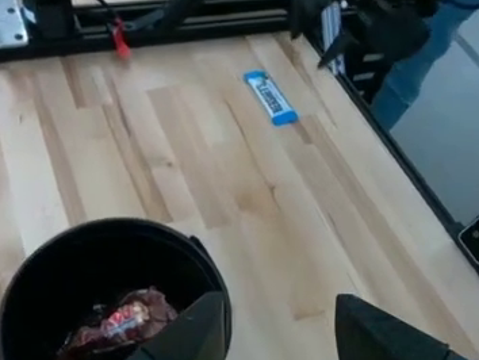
In this image, the black cup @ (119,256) sits on the gripper's left.
Projected onto the approach axis, the distance from the fingertips to the black cup comes to 0.221 m.
